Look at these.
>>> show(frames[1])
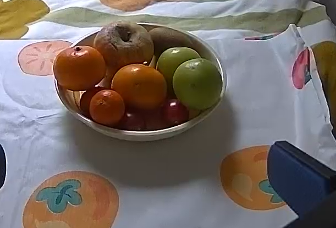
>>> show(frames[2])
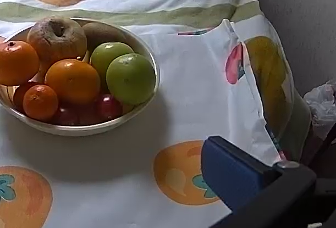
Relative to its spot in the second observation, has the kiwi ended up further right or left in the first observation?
right
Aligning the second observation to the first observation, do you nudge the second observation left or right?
right
